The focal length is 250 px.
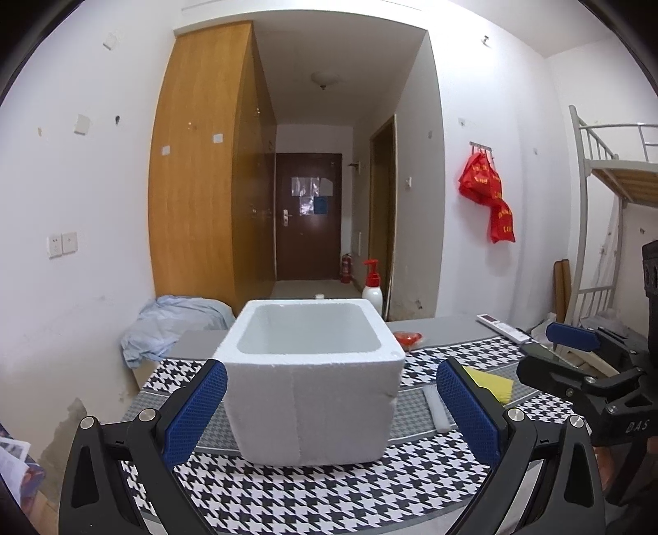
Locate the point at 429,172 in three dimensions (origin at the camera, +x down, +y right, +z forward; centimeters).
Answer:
(-76.9, 66.4, 149.6)

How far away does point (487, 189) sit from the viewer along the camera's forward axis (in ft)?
4.051

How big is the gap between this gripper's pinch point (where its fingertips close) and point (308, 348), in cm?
25.4

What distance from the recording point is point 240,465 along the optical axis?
0.793 feet

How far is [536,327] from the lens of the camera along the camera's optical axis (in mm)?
1547

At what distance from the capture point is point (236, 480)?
219 mm

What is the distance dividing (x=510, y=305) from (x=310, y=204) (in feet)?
10.148

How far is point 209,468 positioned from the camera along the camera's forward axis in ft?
0.743

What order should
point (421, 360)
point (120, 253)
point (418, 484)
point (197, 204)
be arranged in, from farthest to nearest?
point (197, 204)
point (120, 253)
point (421, 360)
point (418, 484)

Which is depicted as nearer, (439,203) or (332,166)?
(439,203)

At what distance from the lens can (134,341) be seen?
951 mm

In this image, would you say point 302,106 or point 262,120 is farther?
point 302,106

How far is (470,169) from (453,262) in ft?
1.984

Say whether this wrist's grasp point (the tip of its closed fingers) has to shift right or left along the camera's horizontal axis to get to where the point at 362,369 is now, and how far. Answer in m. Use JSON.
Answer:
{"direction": "right", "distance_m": 0.027}

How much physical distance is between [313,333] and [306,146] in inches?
153.10

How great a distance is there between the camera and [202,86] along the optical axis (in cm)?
106.1

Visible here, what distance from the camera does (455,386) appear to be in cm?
8.8

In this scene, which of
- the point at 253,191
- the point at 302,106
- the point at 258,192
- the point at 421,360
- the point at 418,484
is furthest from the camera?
the point at 302,106

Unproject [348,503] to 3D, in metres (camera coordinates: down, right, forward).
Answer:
(0.235, 0.019, 0.199)

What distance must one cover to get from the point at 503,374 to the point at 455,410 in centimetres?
45.4

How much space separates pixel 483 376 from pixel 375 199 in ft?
8.713

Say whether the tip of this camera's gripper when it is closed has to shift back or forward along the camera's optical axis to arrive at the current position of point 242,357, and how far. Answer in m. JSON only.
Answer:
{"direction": "forward", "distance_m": 0.080}

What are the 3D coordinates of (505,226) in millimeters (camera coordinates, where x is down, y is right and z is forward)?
(-397, 1151, 1349)

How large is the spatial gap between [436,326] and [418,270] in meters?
1.212

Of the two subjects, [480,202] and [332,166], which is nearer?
[480,202]

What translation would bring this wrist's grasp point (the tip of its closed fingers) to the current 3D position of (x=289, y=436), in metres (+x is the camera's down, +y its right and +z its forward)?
(0.122, -0.043, 0.099)

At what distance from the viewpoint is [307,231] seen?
386.9cm
